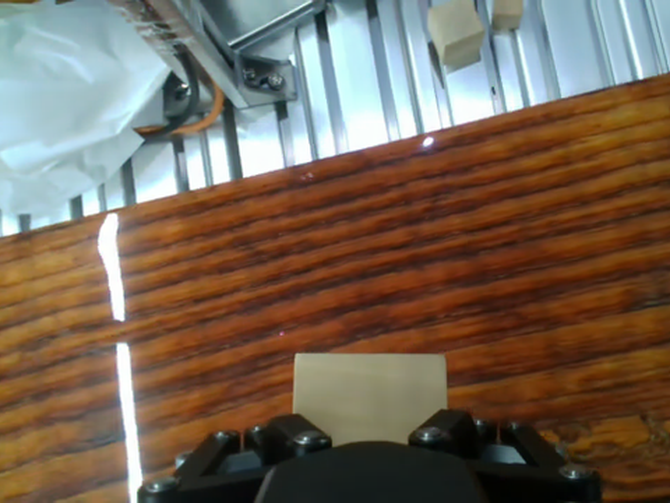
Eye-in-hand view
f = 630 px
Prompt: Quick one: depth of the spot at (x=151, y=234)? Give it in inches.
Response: 18.5 in.

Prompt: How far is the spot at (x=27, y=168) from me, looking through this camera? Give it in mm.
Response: 424 mm.

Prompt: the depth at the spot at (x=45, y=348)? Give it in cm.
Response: 46.7 cm.

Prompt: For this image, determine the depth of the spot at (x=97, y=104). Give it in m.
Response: 0.422 m.

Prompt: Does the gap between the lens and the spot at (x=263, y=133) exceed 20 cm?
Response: Yes.

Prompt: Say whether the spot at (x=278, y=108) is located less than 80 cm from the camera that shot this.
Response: Yes.

